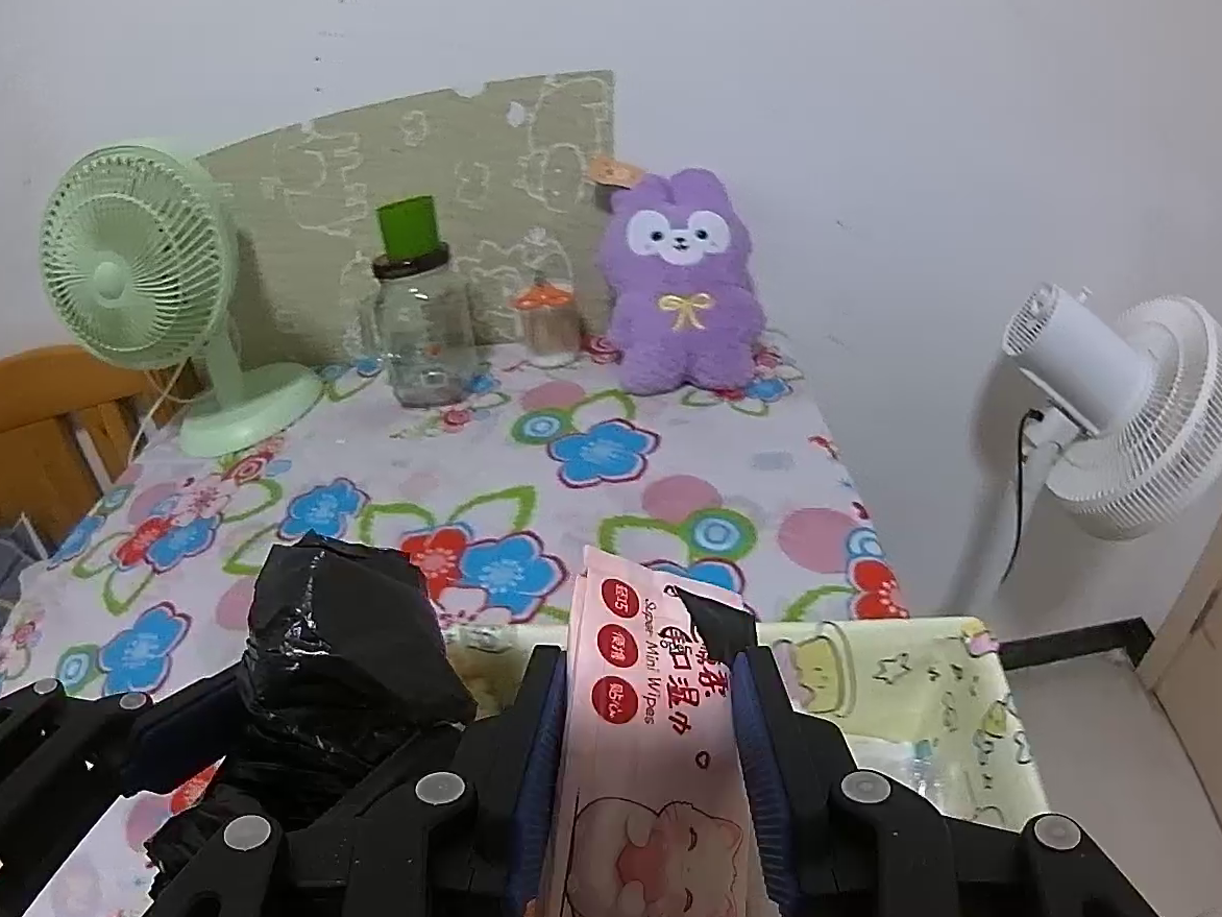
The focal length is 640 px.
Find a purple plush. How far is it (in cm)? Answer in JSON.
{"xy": [687, 318], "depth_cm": 52.1}
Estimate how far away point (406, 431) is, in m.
0.528
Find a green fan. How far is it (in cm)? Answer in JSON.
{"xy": [137, 243], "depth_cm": 35.6}
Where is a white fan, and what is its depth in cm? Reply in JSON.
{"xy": [1145, 413], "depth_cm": 49.1}
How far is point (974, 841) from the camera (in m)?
0.070
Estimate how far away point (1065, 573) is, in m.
0.957
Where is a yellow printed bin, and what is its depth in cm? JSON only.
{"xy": [913, 681], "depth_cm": 21.6}
